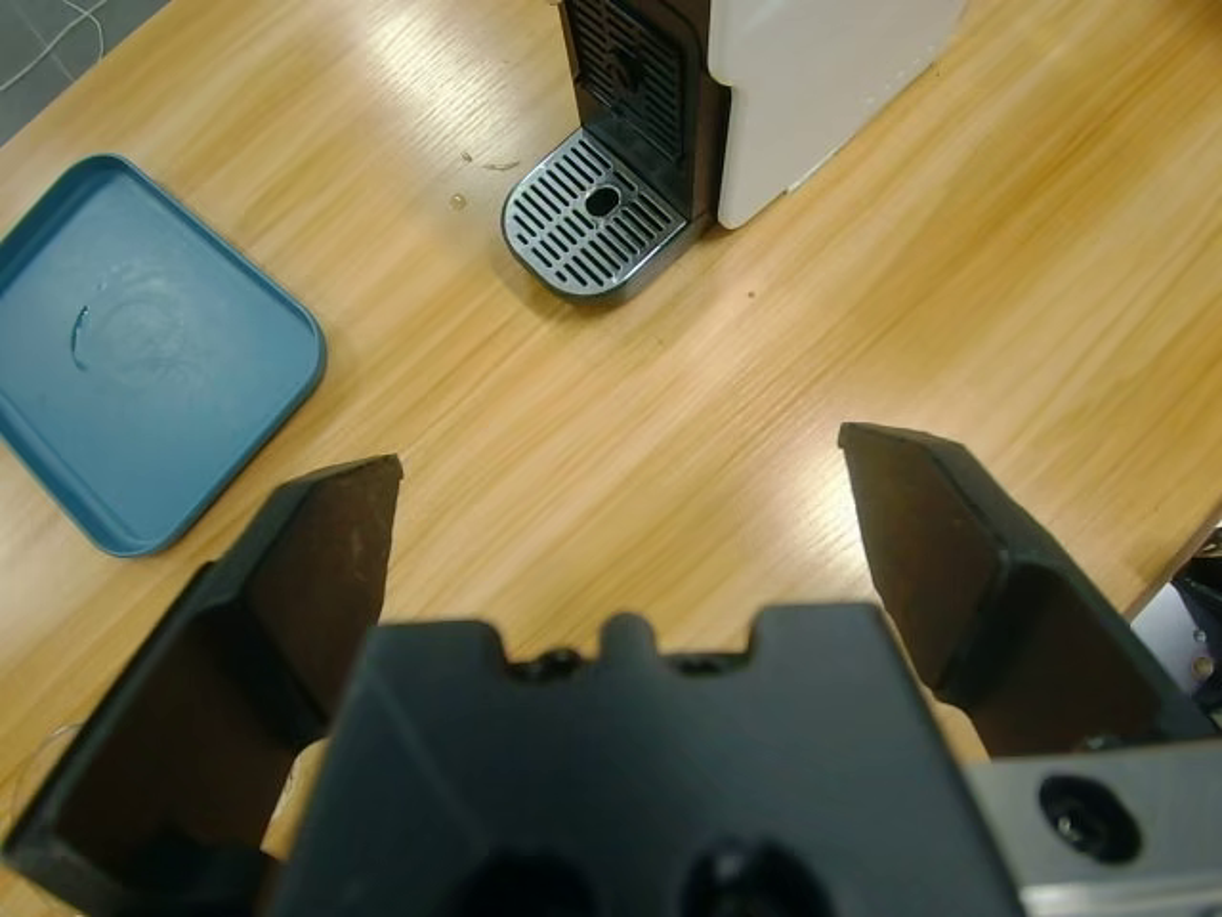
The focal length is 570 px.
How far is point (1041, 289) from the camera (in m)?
0.297
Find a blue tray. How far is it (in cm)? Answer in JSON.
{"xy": [136, 365], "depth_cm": 32.9}
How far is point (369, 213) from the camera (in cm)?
33.6
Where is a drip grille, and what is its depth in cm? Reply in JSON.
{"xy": [598, 213], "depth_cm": 30.0}
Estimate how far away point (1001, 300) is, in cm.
29.8
